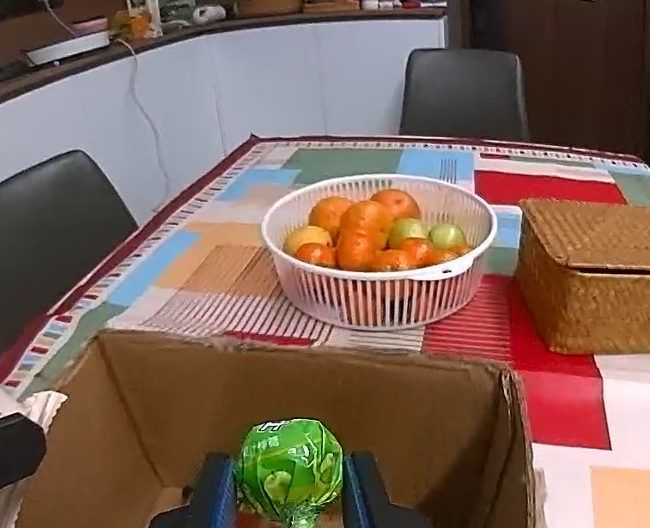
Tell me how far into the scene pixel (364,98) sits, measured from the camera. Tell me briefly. It's roughly 1.901m from the lens.
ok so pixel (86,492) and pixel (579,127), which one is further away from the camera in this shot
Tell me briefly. Pixel (579,127) is the farther one.
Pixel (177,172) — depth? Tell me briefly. About 1.782m.
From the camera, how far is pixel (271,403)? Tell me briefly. Approximately 0.279m.
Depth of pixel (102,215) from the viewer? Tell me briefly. I'd say 0.956m.
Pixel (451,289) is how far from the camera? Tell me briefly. It's 0.501m away.
